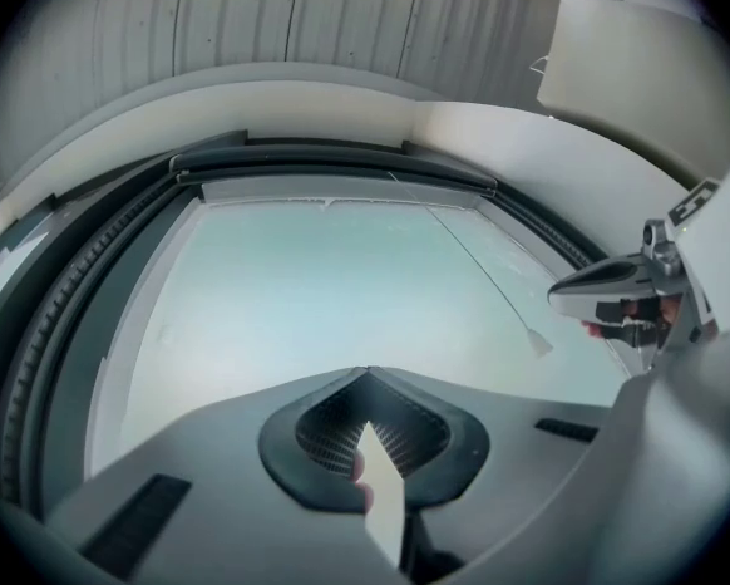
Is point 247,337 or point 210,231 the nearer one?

point 247,337

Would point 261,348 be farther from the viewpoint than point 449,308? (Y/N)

N

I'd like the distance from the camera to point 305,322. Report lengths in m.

0.177 metres

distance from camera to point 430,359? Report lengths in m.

0.169 metres

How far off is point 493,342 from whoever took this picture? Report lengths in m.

0.193 metres

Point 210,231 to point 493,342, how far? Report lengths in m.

0.433 metres

